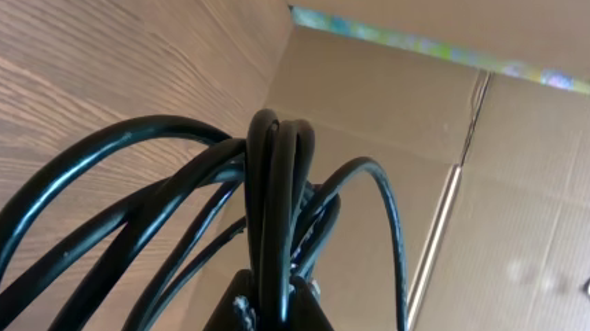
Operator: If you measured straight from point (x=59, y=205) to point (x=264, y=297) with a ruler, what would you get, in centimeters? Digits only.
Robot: 51.7
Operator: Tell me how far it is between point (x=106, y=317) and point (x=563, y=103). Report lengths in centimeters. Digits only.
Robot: 91.4
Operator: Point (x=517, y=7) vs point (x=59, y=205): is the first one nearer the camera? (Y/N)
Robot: N.
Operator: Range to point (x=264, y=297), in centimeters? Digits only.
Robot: 8.1
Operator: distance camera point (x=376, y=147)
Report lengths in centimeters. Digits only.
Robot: 95.5
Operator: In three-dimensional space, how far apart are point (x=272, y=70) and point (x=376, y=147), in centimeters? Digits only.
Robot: 29.1
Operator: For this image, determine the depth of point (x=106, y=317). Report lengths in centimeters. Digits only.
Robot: 69.5
